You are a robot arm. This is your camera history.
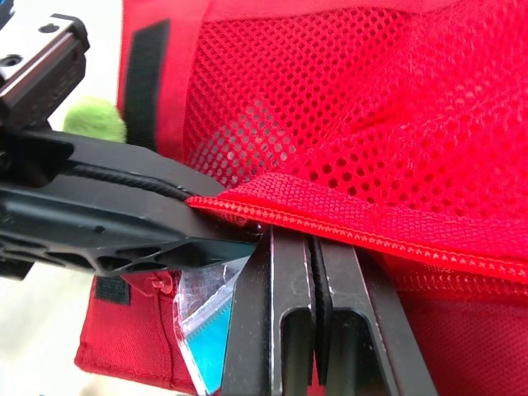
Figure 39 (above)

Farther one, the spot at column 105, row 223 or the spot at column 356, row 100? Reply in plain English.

Looks like the spot at column 356, row 100.

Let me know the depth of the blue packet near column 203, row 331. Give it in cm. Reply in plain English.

Estimated at 9.8 centimeters.

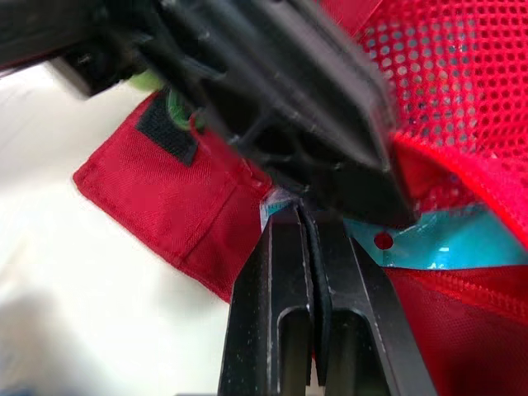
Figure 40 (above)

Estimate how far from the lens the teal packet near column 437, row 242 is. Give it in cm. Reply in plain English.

The teal packet near column 437, row 242 sits about 8.2 centimeters away.

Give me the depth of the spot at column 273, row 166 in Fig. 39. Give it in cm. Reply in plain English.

Depth: 11.8 centimeters.

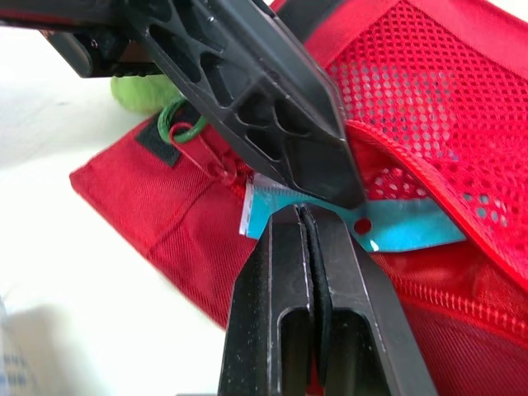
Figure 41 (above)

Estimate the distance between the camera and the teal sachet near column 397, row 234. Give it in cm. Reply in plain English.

The depth is 8.8 centimeters.

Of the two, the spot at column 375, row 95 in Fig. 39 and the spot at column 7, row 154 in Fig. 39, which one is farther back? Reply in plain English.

That's the spot at column 375, row 95 in Fig. 39.

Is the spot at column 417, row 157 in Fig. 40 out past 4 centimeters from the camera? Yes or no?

yes

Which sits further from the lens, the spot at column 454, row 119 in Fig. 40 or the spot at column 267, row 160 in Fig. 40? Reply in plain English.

The spot at column 454, row 119 in Fig. 40 is the farther one.

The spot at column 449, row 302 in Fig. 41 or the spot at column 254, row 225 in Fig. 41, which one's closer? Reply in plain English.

The nearer one is the spot at column 449, row 302 in Fig. 41.

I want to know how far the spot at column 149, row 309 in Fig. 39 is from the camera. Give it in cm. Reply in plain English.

Depth: 12.3 centimeters.

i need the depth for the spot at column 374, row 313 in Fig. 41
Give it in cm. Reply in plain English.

5.5 centimeters, roughly.

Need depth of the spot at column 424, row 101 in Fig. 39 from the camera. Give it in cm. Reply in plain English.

Somewhere near 10.1 centimeters.

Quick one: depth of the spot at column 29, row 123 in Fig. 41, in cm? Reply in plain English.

The depth is 14.6 centimeters.

